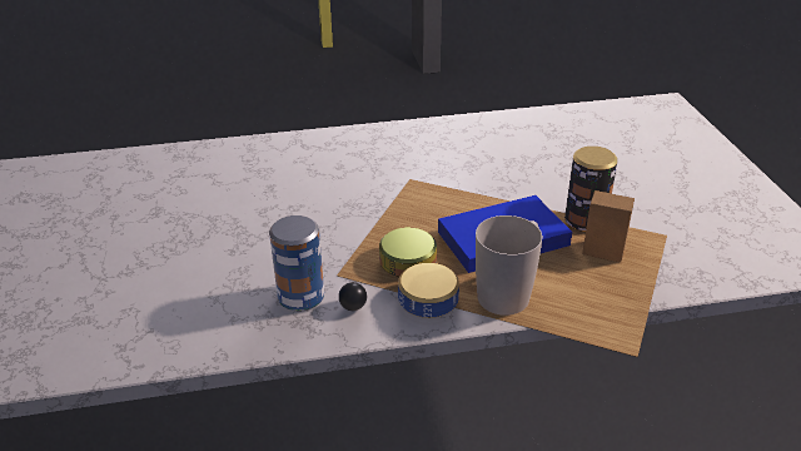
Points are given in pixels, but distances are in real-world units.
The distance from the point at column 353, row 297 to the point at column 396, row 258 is 99 mm.
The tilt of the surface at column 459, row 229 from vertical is 90°.
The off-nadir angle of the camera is 54°.
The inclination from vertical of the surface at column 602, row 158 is 89°.
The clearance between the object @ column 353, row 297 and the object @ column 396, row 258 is 64 mm.
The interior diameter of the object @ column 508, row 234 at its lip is 86 mm.
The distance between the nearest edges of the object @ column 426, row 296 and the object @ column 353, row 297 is 44 mm.
